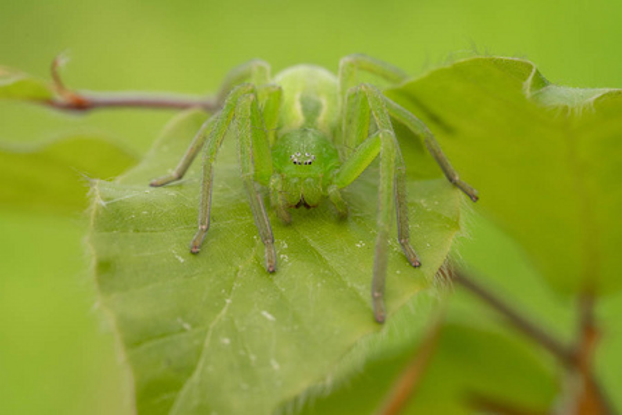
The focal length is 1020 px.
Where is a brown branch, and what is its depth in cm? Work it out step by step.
Location: (118, 97)
Edges: (36, 101), (217, 107)
Span in the image = √((217 - 36)² + (107 - 101)²) = 181 px
Actual span ≈ 1.4 cm
Distance from the camera = focal length × actual span / span in the image = 1020 × 1.4 / 181 = 7.9 cm
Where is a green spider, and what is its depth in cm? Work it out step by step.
Location: (314, 147)
Edges: (206, 122), (474, 191)
Span in the image = √((474 - 206)² + (191 - 122)²) = 277 px
Actual span ≈ 2.0 cm
Distance from the camera = focal length × actual span / span in the image = 1020 × 2.0 / 277 = 7.4 cm
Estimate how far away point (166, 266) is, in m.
0.061
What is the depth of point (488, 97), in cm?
6.7
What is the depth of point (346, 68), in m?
0.084
